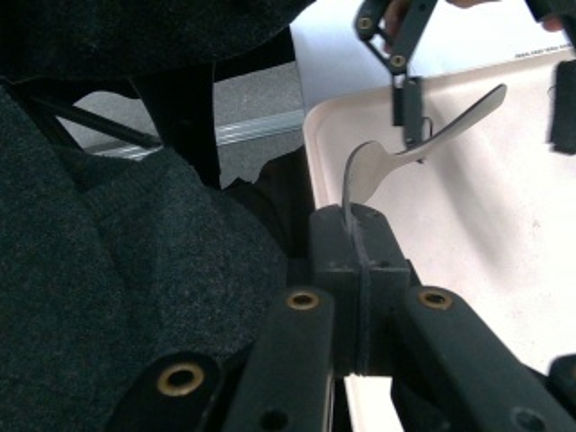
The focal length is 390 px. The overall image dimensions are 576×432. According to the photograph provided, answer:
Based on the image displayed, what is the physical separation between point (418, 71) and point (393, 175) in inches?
5.35

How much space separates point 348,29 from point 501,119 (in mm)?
206

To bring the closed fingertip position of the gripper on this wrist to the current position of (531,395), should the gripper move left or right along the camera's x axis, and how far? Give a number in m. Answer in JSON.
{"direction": "right", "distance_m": 0.017}

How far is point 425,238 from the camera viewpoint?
0.808 ft

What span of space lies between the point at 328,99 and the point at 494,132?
5.39 inches

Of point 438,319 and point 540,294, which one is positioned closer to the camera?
point 438,319

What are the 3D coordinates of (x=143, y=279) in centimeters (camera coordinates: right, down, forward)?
(-8.9, 3.9, 24.4)

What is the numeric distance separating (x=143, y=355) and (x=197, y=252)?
0.071 metres

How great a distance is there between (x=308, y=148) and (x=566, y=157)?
183 millimetres

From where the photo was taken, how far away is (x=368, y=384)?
201mm

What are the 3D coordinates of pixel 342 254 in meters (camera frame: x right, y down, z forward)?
(0.013, 0.009, 0.091)

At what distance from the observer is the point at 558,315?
199 millimetres

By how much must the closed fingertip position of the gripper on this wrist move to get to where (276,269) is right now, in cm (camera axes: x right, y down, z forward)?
(-2.3, 3.0, 17.6)

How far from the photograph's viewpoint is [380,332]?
83 mm

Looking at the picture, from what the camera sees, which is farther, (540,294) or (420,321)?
(540,294)

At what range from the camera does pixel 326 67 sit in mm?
388

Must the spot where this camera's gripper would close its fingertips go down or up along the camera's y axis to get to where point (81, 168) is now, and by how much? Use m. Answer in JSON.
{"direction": "up", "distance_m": 0.045}

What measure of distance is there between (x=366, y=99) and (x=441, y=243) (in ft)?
0.503

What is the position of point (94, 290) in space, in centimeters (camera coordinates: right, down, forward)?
(-10.6, 4.1, 22.0)

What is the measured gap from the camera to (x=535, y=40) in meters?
0.348

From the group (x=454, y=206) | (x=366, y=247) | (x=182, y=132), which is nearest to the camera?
(x=366, y=247)

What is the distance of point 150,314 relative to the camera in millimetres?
228

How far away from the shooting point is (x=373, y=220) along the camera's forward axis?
0.381 feet

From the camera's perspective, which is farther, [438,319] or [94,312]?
[94,312]

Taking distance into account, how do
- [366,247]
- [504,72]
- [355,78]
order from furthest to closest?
[355,78], [504,72], [366,247]

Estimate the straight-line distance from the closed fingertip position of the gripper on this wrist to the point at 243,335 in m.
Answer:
0.136

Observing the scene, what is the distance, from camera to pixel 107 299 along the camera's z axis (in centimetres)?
22.3
